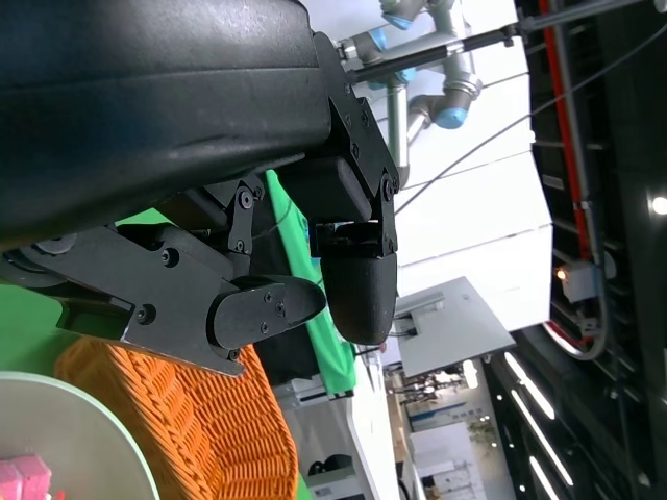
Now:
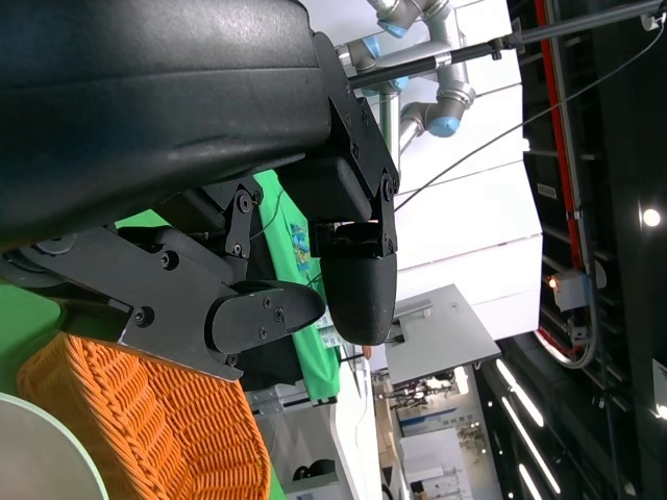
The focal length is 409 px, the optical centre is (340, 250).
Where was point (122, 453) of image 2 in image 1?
[163, 441]
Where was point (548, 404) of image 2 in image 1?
[559, 396]
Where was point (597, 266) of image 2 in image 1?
[606, 256]
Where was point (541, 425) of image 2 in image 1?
[552, 417]
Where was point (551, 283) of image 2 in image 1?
[560, 275]
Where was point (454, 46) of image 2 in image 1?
[460, 36]
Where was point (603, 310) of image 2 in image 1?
[613, 301]
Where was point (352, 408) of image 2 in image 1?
[367, 402]
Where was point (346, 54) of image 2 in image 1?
[352, 48]
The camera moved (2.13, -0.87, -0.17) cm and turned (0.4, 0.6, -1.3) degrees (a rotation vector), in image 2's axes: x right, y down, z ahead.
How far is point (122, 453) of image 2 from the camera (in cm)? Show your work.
Same point in image 1: (163, 441)
Lens distortion: small
With the camera's turn undone = (163, 441) rotated by (-0.4, -0.6, 1.3) degrees = (153, 441)
Shift in x = 153 - 122 = 31 px
Pixels from centre = 153 - 340 = -187 px
Depth = (focal length * move right - pixels from centre * move ahead) / shift = (409 * 2.13 - (-187) * (-0.17)) / 31 = (871.17 - 31.79) / 31 = 839.38 / 31 = 27.1 cm
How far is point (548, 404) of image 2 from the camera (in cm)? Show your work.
Same point in image 1: (559, 396)
Lens distortion: small
With the camera's turn undone = (559, 396) rotated by (-0.4, -0.6, 1.3) degrees = (551, 403)
Shift in x = 551 - 548 = 3 px, too small to triangulate
Depth ~ 454.2 cm
